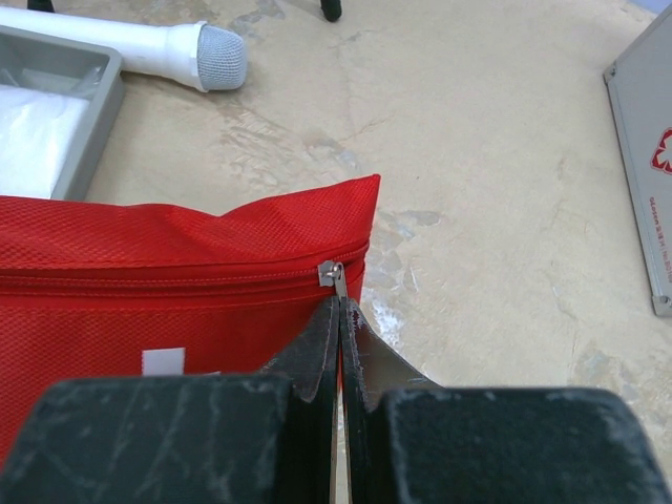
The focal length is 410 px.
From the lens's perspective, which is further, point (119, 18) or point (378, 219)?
point (119, 18)

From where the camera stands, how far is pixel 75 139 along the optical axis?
0.914 feet

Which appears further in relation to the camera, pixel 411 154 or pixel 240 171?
pixel 411 154

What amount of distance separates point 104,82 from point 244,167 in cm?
11.0

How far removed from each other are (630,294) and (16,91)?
48.6cm

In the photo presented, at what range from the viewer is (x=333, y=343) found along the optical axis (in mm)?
100

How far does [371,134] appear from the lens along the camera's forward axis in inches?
13.62

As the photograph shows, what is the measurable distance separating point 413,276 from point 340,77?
0.620ft

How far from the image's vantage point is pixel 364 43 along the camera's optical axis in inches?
14.92

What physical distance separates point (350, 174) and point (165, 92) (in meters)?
0.16

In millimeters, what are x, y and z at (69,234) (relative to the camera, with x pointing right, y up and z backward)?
(-76, 7, -113)

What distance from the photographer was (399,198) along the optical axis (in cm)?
32.9

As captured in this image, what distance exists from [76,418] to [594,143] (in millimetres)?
446

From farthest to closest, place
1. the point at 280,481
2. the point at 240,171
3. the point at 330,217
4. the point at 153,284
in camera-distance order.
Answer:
the point at 240,171 → the point at 330,217 → the point at 153,284 → the point at 280,481

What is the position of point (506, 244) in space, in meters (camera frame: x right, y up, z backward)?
(0.130, 0.012, -0.330)

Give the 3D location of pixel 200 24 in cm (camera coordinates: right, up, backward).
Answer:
(-10.6, 17.1, -30.0)

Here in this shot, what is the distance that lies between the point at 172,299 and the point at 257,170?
0.21 m

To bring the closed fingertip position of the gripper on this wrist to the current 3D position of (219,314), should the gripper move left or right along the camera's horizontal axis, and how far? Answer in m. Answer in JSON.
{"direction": "left", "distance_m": 0.037}

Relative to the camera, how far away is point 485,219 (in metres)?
0.33

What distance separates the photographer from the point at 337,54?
0.37 metres

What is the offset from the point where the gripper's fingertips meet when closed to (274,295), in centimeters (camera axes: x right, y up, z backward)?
(-2.2, 0.6, 1.3)

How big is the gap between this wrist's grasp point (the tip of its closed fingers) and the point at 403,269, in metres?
0.17

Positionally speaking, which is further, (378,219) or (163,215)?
(378,219)

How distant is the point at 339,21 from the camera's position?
0.38 m

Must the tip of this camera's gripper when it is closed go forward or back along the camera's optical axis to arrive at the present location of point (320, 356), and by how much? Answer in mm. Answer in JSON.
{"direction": "back", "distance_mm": 59}

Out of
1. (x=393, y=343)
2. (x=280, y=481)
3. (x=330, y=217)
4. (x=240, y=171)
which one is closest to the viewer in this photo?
(x=280, y=481)

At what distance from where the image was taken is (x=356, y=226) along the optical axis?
158 millimetres
